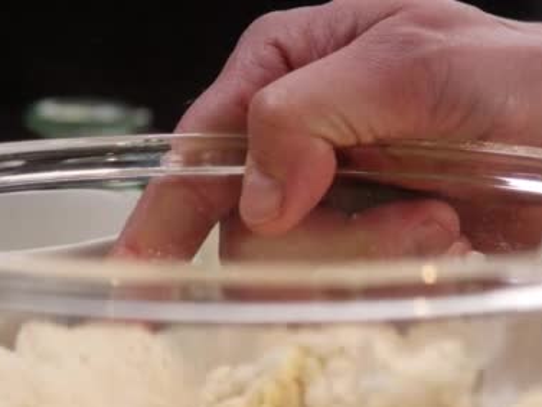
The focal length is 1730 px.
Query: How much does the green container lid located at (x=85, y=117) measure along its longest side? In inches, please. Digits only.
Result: 3.0
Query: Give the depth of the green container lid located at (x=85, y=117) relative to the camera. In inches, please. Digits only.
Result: 41.0
